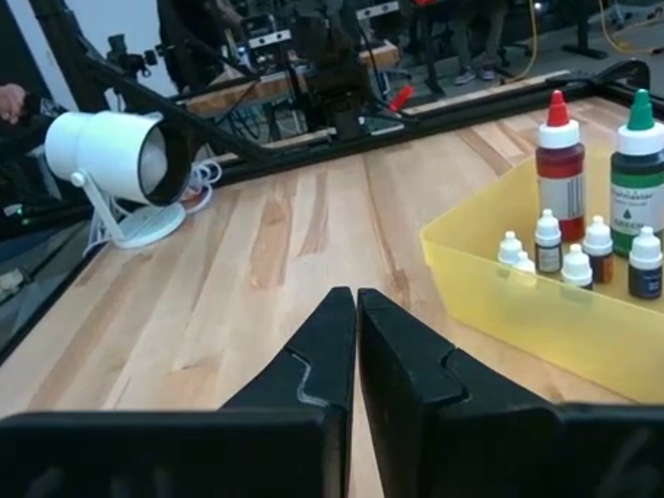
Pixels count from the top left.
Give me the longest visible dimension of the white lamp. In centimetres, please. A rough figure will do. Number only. 18
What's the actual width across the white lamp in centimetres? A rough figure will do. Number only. 12
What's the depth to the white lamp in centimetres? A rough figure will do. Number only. 55
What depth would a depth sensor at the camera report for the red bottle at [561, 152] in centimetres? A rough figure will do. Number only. 35
